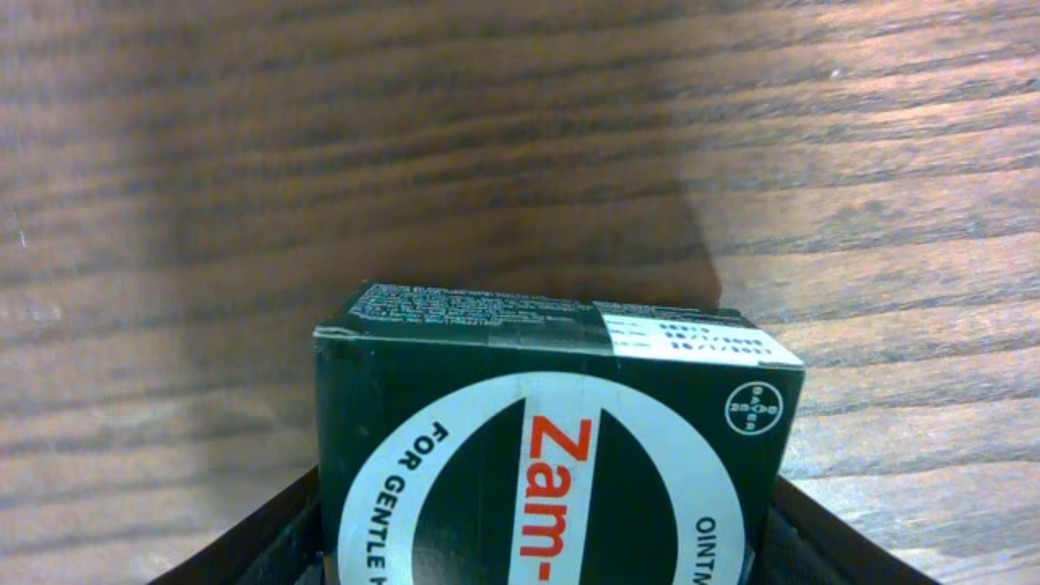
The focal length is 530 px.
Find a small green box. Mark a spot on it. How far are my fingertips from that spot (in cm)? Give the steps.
Where the fingertips would meet: pixel (518, 480), depth ≈ 9.5 cm
Small green box: pixel (554, 431), depth ≈ 6.6 cm
Ahead = object depth − fingertip depth = 6.6 − 9.5 = -2.9 cm
Right of the fingertips ≈ 0.5 cm
Down from the fingertips ≈ -1.6 cm
Straight-line distance = √(ahead² + right² + down²) = √((-2.9)² + 0.5² + (-1.6)²) = 3.3 cm
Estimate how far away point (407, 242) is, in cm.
8.7
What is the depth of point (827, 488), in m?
0.11
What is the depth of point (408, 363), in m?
0.06
